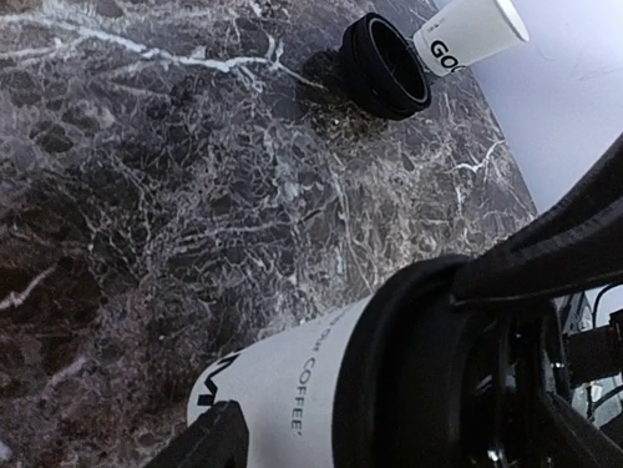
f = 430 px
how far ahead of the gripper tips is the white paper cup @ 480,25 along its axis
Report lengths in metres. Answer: 0.384 metres
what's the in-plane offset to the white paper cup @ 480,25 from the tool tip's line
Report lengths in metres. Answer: 0.102 metres right and 0.082 metres up
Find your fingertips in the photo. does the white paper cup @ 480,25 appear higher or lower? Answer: higher
